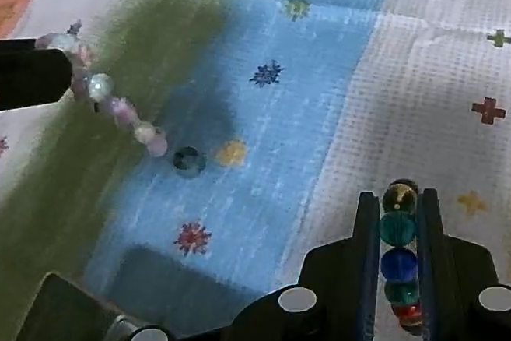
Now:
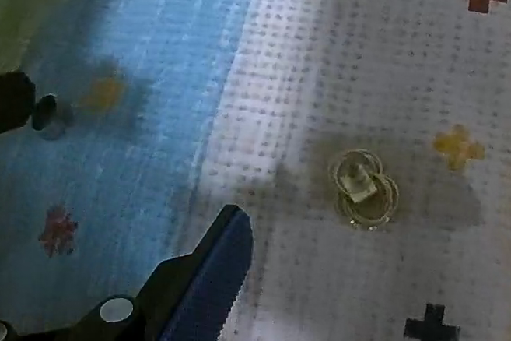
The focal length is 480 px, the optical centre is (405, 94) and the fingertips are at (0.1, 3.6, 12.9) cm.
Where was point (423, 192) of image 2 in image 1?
[450, 228]
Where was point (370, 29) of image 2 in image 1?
[421, 130]
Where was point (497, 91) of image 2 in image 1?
[496, 172]
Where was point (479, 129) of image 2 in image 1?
[484, 193]
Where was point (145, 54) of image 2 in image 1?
[263, 130]
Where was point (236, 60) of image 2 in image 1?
[333, 142]
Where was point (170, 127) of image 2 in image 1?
[285, 179]
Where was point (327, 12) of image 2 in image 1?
[394, 118]
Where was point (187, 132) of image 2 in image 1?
[297, 184]
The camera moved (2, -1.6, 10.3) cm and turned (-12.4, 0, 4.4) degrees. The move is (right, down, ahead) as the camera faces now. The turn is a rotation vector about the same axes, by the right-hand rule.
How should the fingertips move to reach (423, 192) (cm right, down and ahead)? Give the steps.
Same point in image 1: (450, 228)
Lens distortion: small
With the camera's turn undone = (450, 228) rotated by (12.4, 0, -4.4) degrees = (454, 117)
Disparity in y = 117 − 192 = -75 px
Pixels from centre = 117 − 94 = 23 px
Depth = (focal length × move down − pixels from centre × move ahead) ÷ disparity = (480 × (-1.6) − 23 × 10.3) ÷ (-75) = (-768 − 236.9) ÷ (-75) = -1004.9 ÷ (-75) = 13.4 cm
Right of the camera = (x − centre x) × depth ÷ focal length = (423 − 405) × 13.4 ÷ 480 = 0.5 cm
Down from the camera = (y − centre y) × depth ÷ focal length = (192 − 94) × 13.4 ÷ 480 = 2.7 cm
From the fingertips = (right, down, depth) − fingertips = (0.5, 2.7, 13.4) − (0.1, 3.6, 12.9) = (0.4, -0.9, 0.5) cm
Between the fingers? maybe
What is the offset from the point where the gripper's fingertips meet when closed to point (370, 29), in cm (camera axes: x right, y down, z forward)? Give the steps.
Same point in image 1: (421, 130)
Lens distortion: small
With the camera's turn undone = (421, 130) rotated by (12.4, 0, -4.4) degrees = (420, 24)
Disparity in x = 420 − 370 = 50 px
Pixels from centre = 420 − 405 = 15 px
Depth = (focal length × move right − pixels from centre × move ahead) ÷ disparity = (480 × 2 − 15 × 10.3) ÷ 50 = (960 − 154.5) ÷ 50 = 805.5 ÷ 50 = 16.1 cm
Right of the camera = (x − centre x) × depth ÷ focal length = (370 − 405) × 16.1 ÷ 480 = -1.2 cm
Down from the camera = (y − centre y) × depth ÷ focal length = (29 − 94) × 16.1 ÷ 480 = -2.2 cm
From the fingertips = (right, down, depth) − fingertips = (-1.2, -2.2, 16.1) − (0.1, 3.6, 12.9) = (-1.3, -5.8, 3.2) cm
Between the fingers? no
